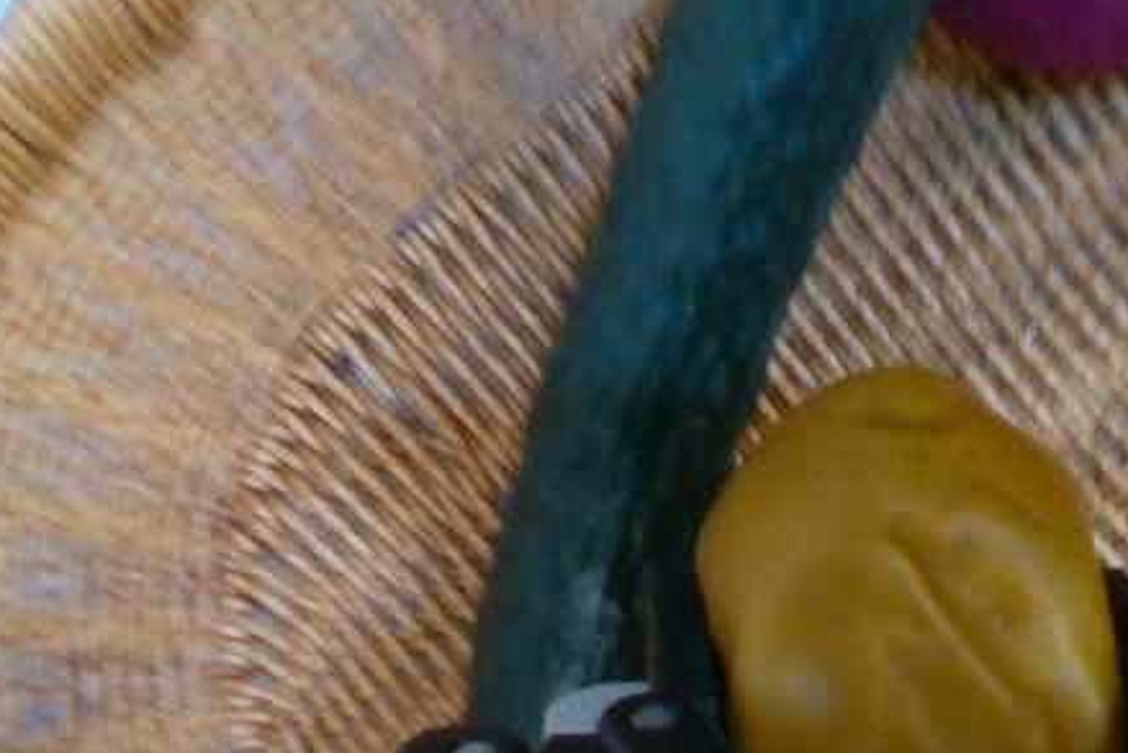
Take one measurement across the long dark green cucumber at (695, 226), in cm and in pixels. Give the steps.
Actual size ≈ 3.2 cm
Endpoints: (609, 193), (803, 267)
Size in the image = √((803 - 609)² + (267 - 193)²) = 208 px
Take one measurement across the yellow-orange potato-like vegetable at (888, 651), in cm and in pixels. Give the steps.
Actual size ≈ 3.8 cm
Endpoints: (729, 681), (1106, 612)
Size in the image = √((1106 - 729)² + (681 - 612)²) = 383 px
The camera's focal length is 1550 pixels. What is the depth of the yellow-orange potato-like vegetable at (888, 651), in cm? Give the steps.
Depth = focal length · actual size / size in the image = 1550 · 3.8 / 383 = 15.4 cm
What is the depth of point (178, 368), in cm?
29.9
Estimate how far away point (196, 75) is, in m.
0.27
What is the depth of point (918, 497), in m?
0.16
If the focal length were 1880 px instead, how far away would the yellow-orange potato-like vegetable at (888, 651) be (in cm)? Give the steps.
Depth = focal length · actual size / size in the image = 1880 · 3.8 / 383 = 18.7 cm
